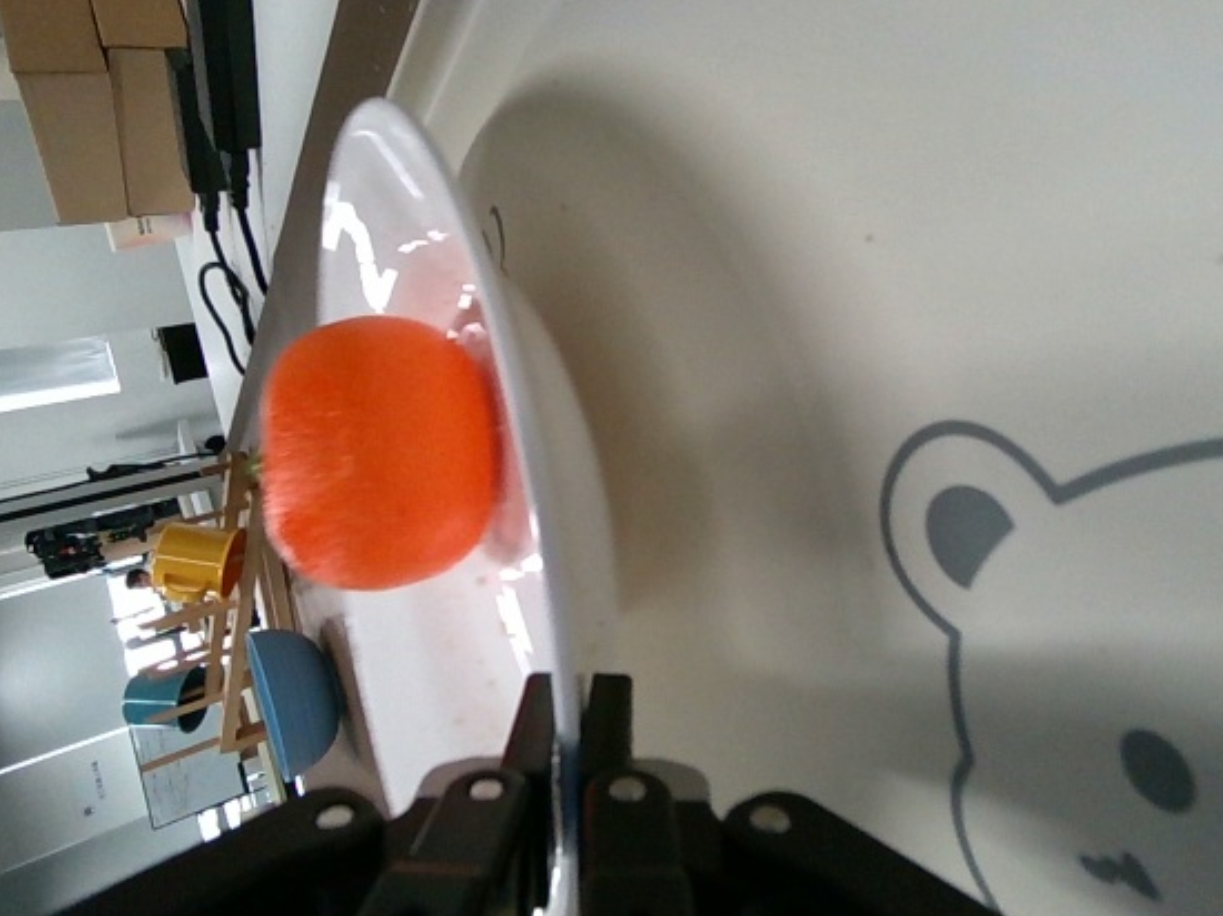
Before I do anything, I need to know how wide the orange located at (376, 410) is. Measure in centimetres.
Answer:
~5.8 cm
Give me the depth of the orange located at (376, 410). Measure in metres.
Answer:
~0.209 m
